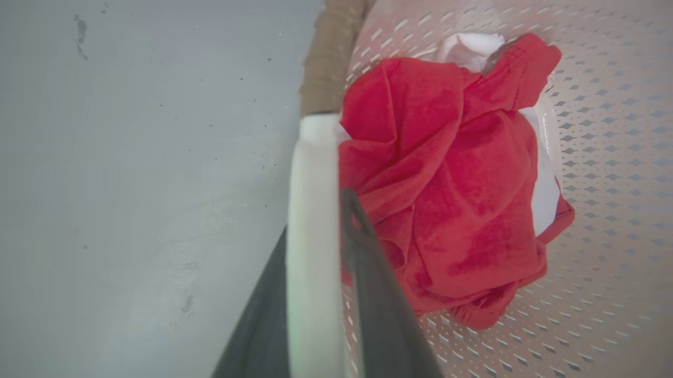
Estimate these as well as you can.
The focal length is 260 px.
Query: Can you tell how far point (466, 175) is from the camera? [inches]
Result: 6.9in.
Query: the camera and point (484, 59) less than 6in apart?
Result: No.
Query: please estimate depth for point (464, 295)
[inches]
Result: 7.2in.
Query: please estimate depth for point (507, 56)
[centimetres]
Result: 18.3cm.
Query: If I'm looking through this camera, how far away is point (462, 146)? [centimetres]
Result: 17.9cm.
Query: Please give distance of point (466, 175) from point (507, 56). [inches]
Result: 3.7in.
